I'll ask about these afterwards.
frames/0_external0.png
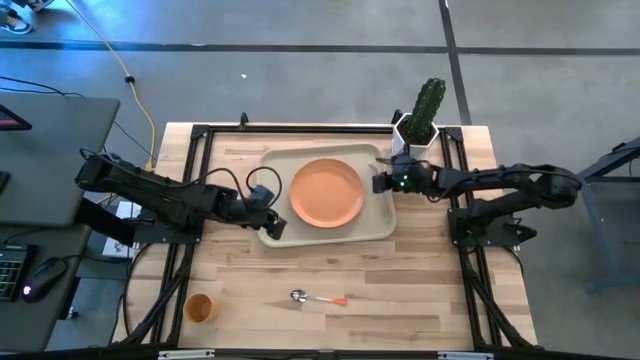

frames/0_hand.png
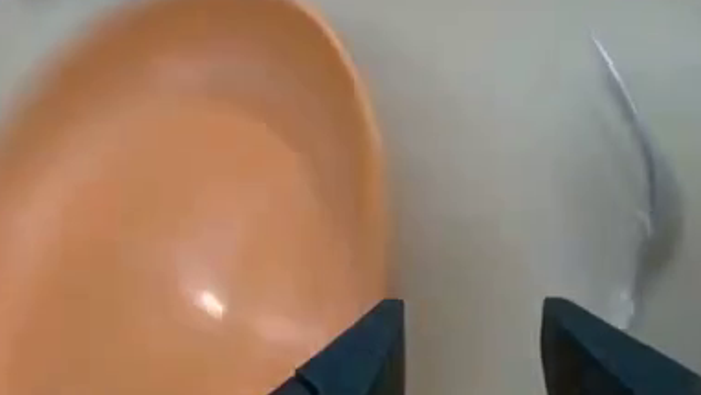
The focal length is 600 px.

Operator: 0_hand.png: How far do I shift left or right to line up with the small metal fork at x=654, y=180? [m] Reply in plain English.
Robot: 0.054 meters to the right to line up with the small metal fork at x=654, y=180.
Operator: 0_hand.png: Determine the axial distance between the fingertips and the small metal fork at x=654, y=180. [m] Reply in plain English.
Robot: 0.066 meters along the approach axis.
